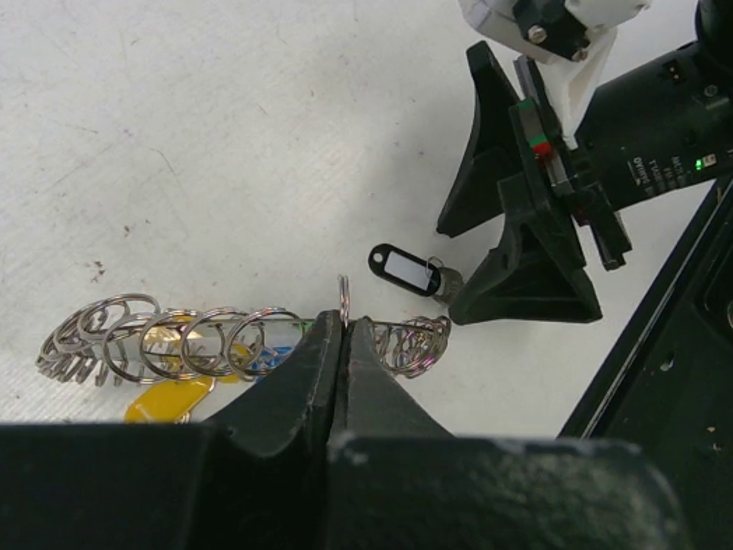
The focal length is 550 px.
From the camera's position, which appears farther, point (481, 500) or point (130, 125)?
point (130, 125)

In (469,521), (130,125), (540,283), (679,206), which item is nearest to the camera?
(469,521)

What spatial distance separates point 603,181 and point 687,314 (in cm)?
24.3

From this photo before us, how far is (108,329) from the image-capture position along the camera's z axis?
0.271 metres

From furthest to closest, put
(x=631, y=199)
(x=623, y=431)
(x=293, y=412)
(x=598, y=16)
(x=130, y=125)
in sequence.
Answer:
(x=623, y=431) > (x=130, y=125) > (x=631, y=199) > (x=598, y=16) > (x=293, y=412)

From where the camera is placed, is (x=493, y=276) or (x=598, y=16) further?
(x=493, y=276)

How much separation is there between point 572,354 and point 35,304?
32.4cm

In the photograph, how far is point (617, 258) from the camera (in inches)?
10.19

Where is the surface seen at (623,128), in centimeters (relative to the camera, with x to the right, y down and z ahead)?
(10.7, -6.1, 22.8)

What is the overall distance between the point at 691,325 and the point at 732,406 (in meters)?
0.066

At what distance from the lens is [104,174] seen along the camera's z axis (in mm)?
296

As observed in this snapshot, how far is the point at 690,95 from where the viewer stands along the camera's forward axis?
216 mm

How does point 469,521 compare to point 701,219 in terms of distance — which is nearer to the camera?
point 469,521

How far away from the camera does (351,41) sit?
373 mm

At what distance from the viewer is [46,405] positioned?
0.859ft

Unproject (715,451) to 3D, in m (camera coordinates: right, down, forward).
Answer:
(0.251, 0.127, 0.396)

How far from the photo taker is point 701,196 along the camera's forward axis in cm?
45.9

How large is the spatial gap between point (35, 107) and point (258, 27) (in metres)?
0.142

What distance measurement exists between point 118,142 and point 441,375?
0.231 meters

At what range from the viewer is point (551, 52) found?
0.618ft

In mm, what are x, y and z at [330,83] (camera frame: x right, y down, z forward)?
(-24, -126, 359)

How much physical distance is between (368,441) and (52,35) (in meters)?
0.355

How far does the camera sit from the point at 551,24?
0.175m
